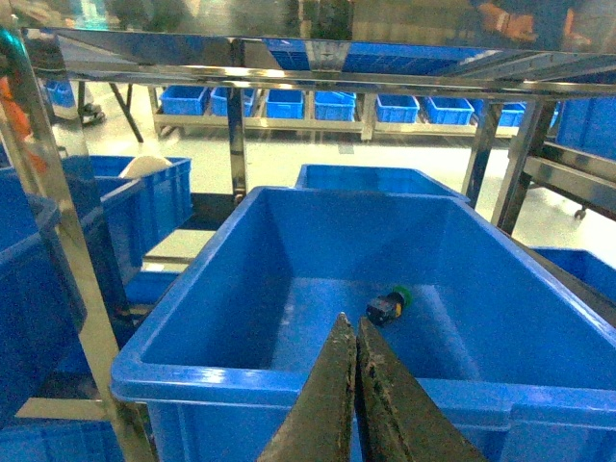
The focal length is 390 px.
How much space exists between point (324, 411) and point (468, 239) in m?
0.540

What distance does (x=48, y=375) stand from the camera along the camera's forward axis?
0.450 meters

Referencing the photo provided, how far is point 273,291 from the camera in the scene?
0.656 metres

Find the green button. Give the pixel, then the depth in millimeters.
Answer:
[390, 304], 571 millimeters

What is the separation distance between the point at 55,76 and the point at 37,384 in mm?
340

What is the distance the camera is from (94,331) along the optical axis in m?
0.369

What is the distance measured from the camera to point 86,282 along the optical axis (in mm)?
340

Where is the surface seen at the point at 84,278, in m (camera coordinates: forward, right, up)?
(0.338, -0.206, -0.035)

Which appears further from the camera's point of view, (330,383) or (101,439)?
(101,439)

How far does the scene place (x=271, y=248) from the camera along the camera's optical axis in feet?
2.220

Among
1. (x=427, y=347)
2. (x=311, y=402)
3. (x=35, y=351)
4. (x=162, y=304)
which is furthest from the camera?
(x=427, y=347)

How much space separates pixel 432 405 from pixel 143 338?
233mm

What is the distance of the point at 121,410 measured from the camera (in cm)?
42.2

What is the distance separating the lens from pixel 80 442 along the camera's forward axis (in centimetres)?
67.7

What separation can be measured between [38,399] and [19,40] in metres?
0.378

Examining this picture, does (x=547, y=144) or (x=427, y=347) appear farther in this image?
(x=547, y=144)

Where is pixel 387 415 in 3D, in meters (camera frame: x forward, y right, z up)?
(0.067, 0.012, -0.031)

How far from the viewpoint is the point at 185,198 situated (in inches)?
40.79
